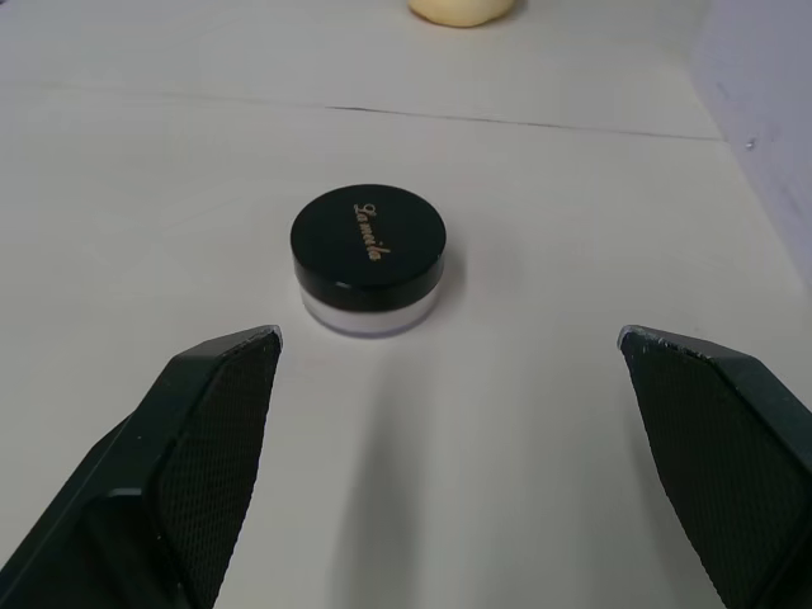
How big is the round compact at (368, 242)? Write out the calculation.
Physical size ≈ 5.6 cm
Edges: (368, 185), (368, 335)
Apparent size = 335 − 185 = 150 px
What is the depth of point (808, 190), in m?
0.201
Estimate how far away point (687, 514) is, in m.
0.077
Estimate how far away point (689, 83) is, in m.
0.308
